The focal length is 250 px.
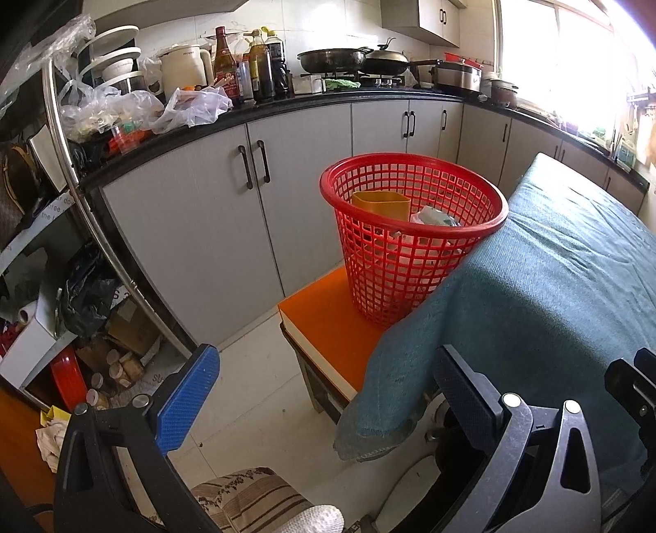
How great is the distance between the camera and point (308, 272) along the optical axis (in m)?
1.041

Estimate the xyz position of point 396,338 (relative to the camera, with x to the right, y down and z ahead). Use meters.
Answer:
(0.058, 0.055, 0.198)

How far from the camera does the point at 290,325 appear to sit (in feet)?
1.198

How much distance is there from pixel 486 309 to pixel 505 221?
0.340ft

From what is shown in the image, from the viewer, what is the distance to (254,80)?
1.839 ft

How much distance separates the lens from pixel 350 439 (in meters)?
0.262

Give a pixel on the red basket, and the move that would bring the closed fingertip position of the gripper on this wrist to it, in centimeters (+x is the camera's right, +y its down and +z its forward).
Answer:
(410, 230), offset (6.4, -6.7, 5.1)

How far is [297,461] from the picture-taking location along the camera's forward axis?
2.030 ft

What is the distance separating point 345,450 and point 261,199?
660 mm

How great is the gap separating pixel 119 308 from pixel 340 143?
0.986m

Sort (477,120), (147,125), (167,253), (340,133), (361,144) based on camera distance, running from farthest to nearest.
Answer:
(477,120) > (361,144) > (340,133) > (167,253) > (147,125)

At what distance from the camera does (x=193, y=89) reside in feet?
1.475

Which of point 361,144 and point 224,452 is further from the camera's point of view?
point 361,144

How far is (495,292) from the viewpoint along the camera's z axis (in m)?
0.146

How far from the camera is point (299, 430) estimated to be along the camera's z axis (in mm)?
693

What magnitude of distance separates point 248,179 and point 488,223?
2.008ft

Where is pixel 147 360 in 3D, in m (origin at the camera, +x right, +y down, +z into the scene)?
(-0.714, 0.352, 0.775)

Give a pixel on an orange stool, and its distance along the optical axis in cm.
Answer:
[324, 324], 34.1 cm

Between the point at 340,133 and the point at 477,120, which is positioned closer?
the point at 340,133
